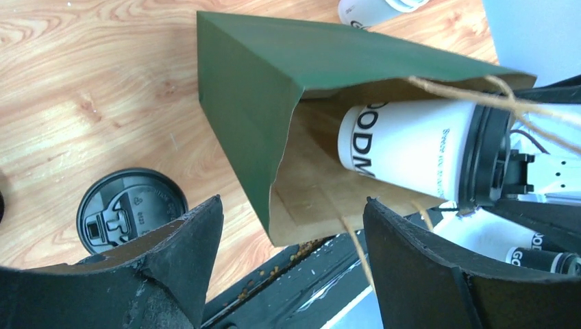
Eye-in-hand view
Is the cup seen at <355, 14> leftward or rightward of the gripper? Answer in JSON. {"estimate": "right"}
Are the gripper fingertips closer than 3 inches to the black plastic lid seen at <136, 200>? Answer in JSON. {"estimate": false}
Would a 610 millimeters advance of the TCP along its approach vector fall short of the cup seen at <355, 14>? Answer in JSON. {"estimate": false}
